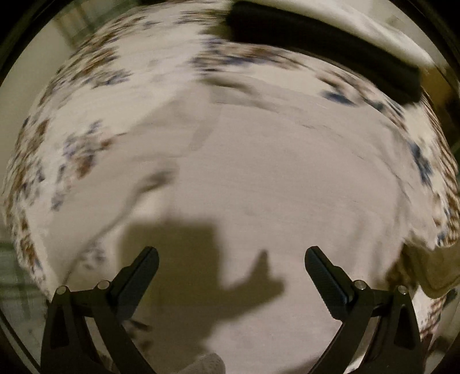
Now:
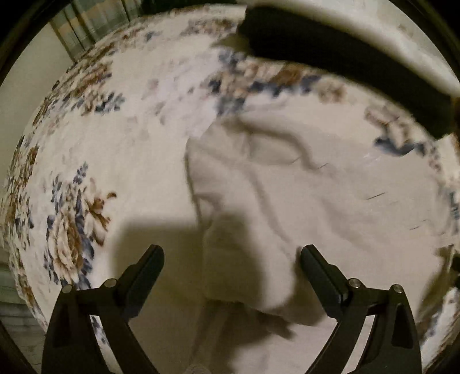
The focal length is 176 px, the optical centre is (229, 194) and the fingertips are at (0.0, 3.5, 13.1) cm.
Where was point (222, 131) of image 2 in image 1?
[203, 88]
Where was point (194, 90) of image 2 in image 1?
[185, 65]
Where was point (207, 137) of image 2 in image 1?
[192, 92]
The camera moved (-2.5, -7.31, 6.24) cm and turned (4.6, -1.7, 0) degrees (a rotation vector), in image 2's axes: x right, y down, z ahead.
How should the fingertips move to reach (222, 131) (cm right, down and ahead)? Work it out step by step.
Match in image 1: (203, 88)
Lens distortion: too large to triangulate
Estimated depth ≈ 16.5 cm
Right of the camera ≈ -0.7 cm
Down from the camera ≈ -6.2 cm
From the fingertips = (right, down, depth) - fingertips = (-0.7, -6.2, 16.5) - (0.0, 3.5, 13.1) = (-0.7, -9.7, 3.4) cm
Between the fingers? no
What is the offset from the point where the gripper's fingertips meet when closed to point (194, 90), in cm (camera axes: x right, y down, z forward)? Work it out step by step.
Match in image 1: (185, 65)
Lens distortion: too large to triangulate
Estimated depth ≈ 21.3 cm
Right of the camera ≈ -4.9 cm
Down from the camera ≈ -14.6 cm
From the fingertips = (right, down, depth) - fingertips = (-4.9, -14.6, 21.3) - (0.0, 3.5, 13.1) = (-4.9, -18.1, 8.2) cm
Between the fingers? no
